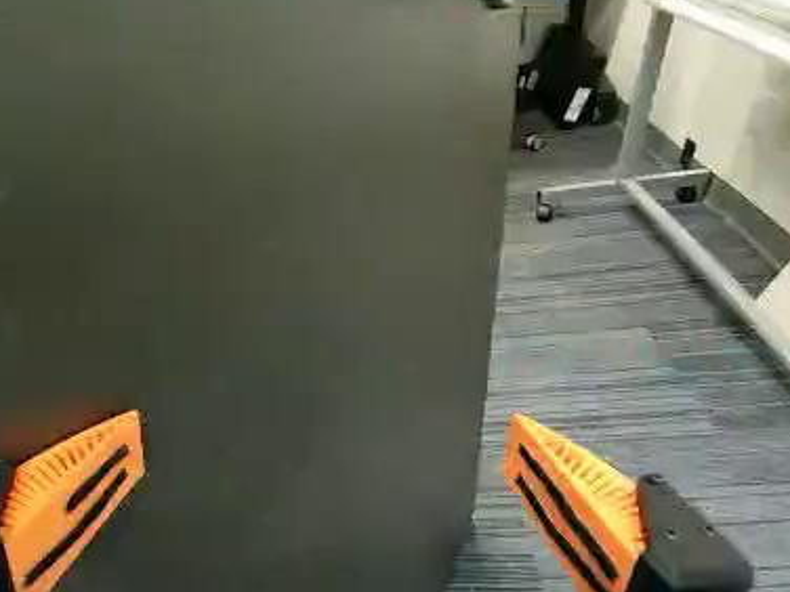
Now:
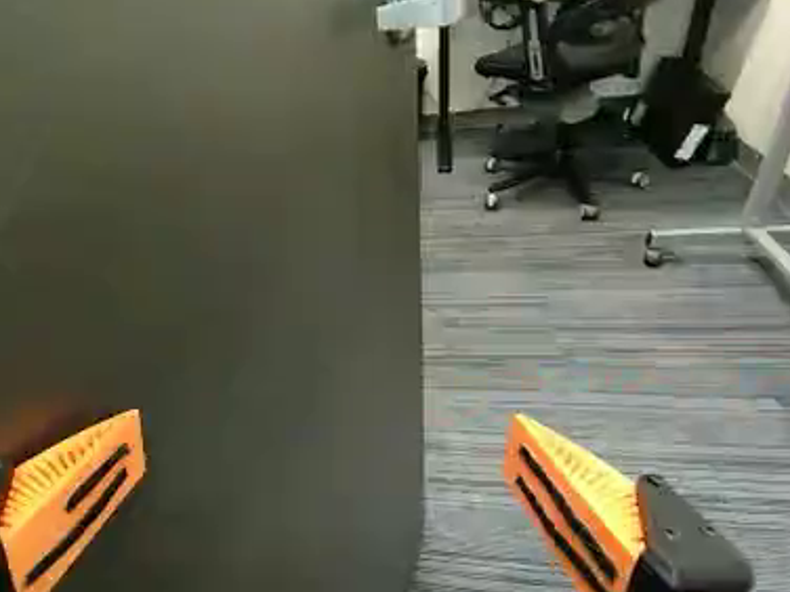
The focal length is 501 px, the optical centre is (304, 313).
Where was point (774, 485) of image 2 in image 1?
[645, 401]
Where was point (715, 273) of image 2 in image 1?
[596, 223]
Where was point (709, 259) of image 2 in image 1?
[590, 210]
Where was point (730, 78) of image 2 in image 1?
[607, 41]
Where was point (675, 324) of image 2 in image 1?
[564, 271]
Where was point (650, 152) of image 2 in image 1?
[543, 116]
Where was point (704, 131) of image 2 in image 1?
[588, 93]
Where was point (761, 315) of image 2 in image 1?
[635, 256]
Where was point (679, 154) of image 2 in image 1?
[567, 116]
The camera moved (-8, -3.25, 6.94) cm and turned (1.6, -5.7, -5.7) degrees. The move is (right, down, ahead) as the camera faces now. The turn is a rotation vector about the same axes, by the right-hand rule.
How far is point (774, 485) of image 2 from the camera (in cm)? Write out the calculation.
In image 1: (645, 401)
Lens distortion: too large to triangulate
Depth ≈ 101.4 cm
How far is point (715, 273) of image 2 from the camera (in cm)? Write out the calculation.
In image 1: (596, 223)
Lens distortion: small
With the camera's turn undone = (596, 223) rotated by (-1.6, 5.7, 5.7) degrees = (673, 266)
Disparity in x = 673 - 715 = -42 px
Pixels from centre = 673 - 304 = 369 px
Depth = (focal length * move right - pixels from centre * move ahead) / disparity = (501 * (-8) - 369 * 6.94) / (-42) = (-4008 - 2560.86) / (-42) = -6568.86 / (-42) = 156.4 cm
